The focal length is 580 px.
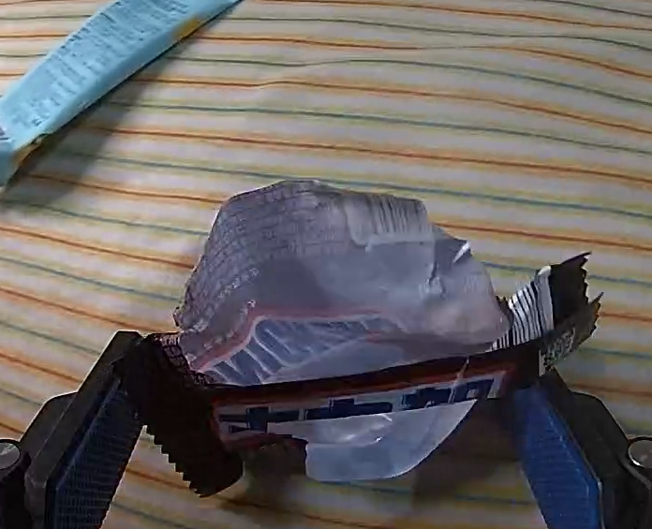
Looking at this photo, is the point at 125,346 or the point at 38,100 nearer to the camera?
the point at 125,346

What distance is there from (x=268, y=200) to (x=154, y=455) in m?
0.067

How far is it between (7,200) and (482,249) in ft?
0.449

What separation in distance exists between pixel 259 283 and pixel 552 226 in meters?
0.074

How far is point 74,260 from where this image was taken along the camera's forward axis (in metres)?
0.146

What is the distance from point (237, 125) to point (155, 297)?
51mm

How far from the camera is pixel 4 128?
14.9cm

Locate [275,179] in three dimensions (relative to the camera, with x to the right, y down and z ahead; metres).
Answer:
(-0.013, -0.022, 0.146)

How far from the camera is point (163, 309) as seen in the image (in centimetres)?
13.8

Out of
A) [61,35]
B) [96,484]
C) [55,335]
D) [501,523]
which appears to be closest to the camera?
[96,484]

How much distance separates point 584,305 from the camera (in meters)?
0.095

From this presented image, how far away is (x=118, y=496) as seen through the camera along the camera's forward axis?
0.123 m

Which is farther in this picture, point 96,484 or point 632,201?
point 632,201

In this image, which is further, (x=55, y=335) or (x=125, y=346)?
(x=55, y=335)

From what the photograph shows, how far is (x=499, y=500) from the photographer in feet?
0.369

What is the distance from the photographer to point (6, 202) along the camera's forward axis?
0.511 ft

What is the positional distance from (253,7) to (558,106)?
0.098 m

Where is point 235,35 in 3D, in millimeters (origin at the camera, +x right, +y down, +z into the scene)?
(-28, -69, 164)

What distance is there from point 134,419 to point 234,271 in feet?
0.116

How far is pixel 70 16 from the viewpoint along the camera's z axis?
0.180 metres

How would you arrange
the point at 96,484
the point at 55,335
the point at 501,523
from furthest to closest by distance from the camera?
the point at 55,335
the point at 501,523
the point at 96,484

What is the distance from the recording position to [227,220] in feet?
0.345

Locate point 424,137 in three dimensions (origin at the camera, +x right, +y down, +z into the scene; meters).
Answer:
(0.025, -0.032, 0.143)
